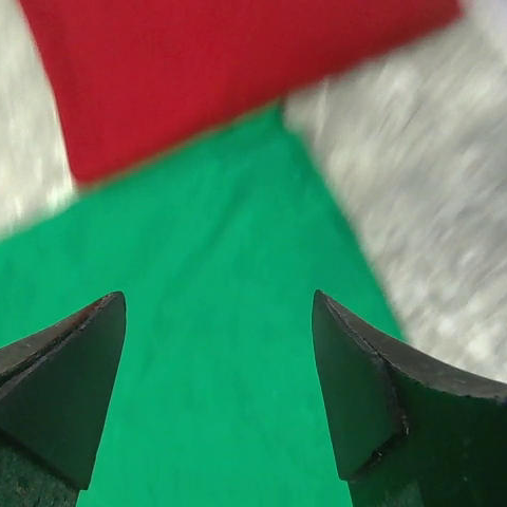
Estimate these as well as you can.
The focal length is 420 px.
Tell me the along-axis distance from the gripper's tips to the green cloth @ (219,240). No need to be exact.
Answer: approximately 11 centimetres
